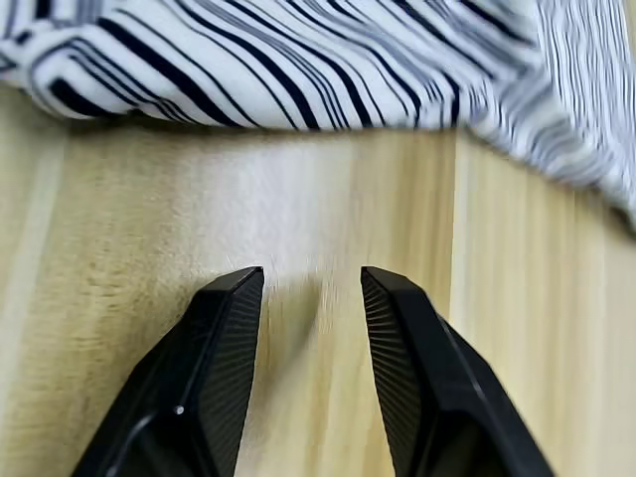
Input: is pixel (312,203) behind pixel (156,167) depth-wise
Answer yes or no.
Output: Yes
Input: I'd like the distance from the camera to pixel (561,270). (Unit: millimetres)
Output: About 192 millimetres
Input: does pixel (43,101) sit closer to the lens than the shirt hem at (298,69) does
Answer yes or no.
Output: Yes
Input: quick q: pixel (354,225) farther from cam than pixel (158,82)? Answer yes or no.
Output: Yes
